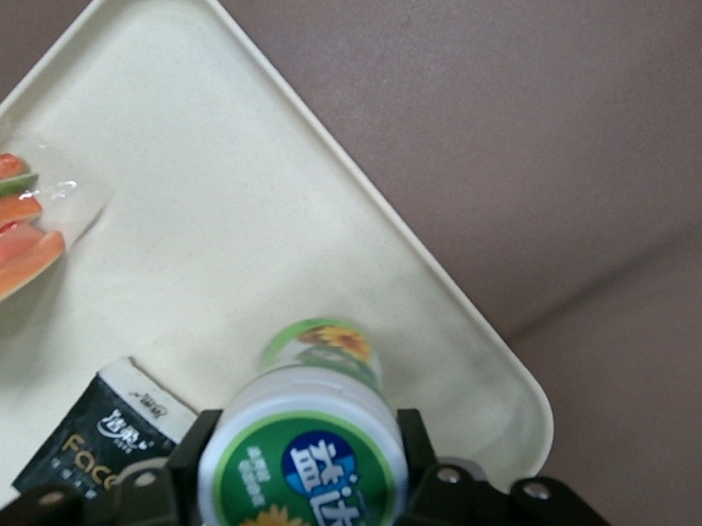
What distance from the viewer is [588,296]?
193 mm

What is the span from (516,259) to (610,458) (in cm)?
9.6

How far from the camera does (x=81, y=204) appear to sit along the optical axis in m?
0.21

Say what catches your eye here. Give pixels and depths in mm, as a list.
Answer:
- tray (252, 252): 204 mm
- gum (302, 464): 115 mm

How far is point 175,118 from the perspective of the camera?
0.20 meters

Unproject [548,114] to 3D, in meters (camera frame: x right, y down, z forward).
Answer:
(0.077, -0.058, 0.185)

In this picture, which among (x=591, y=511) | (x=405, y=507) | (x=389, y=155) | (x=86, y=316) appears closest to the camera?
(x=591, y=511)

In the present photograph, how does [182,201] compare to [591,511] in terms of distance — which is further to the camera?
[182,201]

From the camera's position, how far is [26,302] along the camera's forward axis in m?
0.22

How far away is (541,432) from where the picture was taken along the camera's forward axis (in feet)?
0.65

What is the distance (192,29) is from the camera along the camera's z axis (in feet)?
0.63

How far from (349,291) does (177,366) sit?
8.8 cm

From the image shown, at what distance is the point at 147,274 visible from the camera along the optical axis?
0.21 meters

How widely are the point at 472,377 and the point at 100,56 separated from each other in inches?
8.24

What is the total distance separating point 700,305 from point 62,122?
0.914 ft

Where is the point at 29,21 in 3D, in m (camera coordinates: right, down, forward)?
(-0.140, -0.105, 0.201)

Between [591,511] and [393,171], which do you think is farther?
[393,171]

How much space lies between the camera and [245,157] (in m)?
0.20
